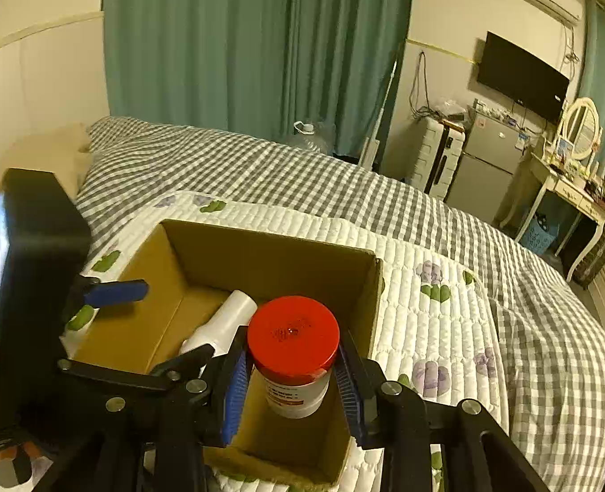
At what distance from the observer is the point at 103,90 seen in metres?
0.680

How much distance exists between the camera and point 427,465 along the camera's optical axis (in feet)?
0.138

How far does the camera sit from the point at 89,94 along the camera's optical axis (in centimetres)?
62.9

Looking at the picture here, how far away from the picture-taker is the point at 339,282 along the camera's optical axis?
0.262 metres

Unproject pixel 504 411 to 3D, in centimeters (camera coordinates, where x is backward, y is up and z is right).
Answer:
(-17.2, -15.2, 19.5)

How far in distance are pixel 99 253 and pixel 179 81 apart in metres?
1.191

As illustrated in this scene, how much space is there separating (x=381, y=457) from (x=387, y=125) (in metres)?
2.176

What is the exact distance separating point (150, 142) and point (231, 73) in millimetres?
1161

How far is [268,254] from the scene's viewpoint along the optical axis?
0.255m

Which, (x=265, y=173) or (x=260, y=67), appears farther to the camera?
(x=260, y=67)

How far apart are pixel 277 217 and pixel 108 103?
916mm

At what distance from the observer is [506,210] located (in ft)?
5.656

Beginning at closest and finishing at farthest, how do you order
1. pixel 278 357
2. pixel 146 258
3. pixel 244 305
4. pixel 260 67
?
pixel 278 357 → pixel 146 258 → pixel 244 305 → pixel 260 67

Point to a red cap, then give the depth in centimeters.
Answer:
(294, 352), 9.4 centimeters

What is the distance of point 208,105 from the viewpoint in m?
1.335

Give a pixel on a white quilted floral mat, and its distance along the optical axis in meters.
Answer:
(428, 321), 0.299 meters

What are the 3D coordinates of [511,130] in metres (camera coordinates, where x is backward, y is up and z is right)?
(-1.250, 0.756, 1.324)

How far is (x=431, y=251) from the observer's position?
1.284 feet

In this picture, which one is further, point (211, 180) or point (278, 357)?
point (211, 180)
